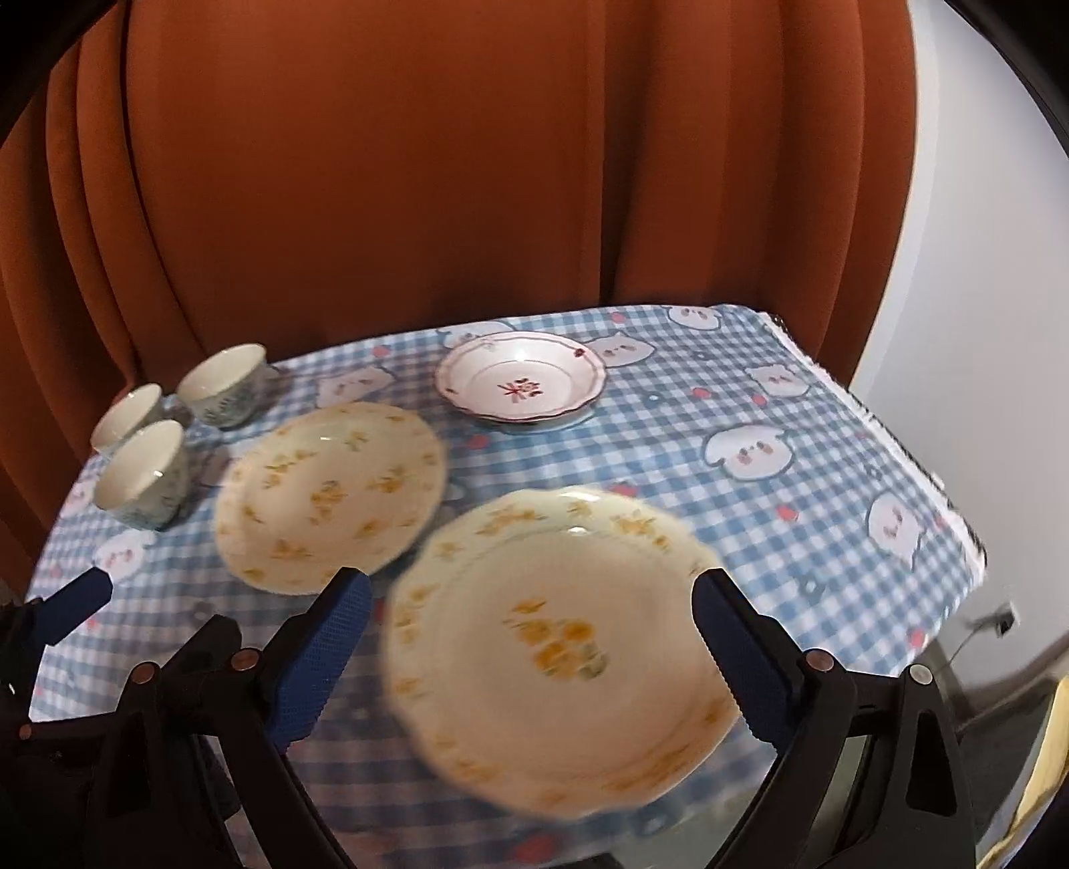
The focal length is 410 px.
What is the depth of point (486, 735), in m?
0.188
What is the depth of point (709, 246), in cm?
55.6
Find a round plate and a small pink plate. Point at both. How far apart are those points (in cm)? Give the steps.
Round plate: pixel (347, 484), depth ≈ 33.0 cm
Small pink plate: pixel (506, 375), depth ≈ 45.4 cm
Gap in the image plane ≈ 17.5 cm
Depth gap = 45.4 − 33.0 = 12.4 cm
Distance = √(gap in the image plane² + depth gap²) = √(17.5² + 12.4²) = 21.4 cm
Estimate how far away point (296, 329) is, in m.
0.490
